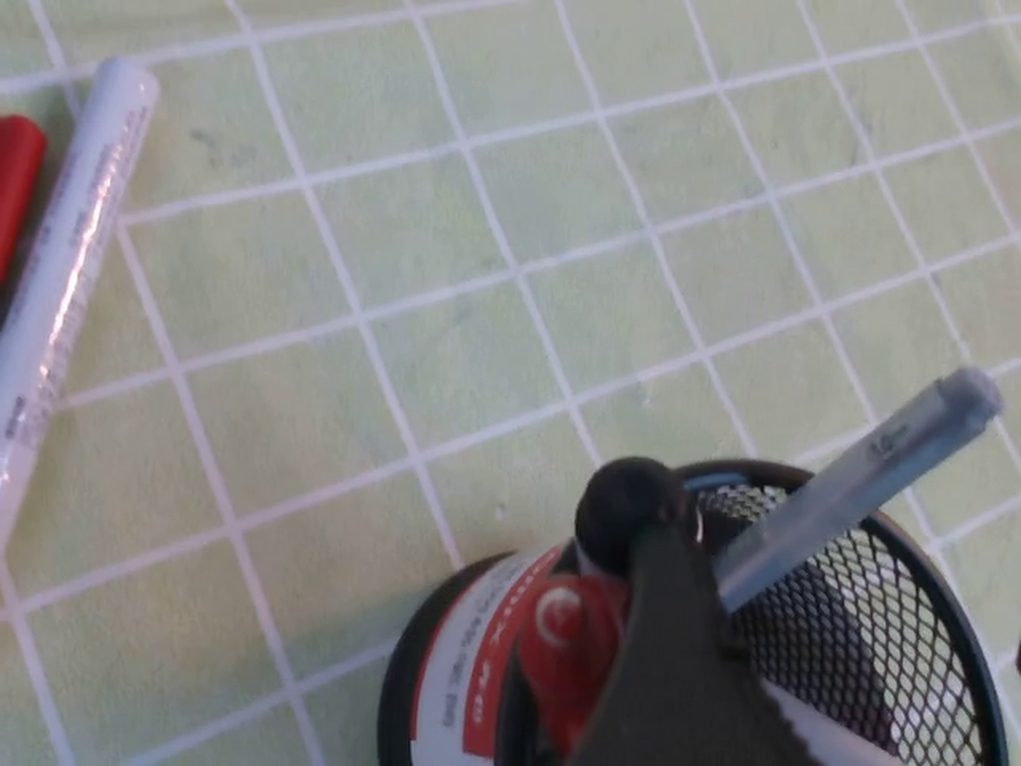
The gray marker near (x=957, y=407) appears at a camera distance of 0.144m.
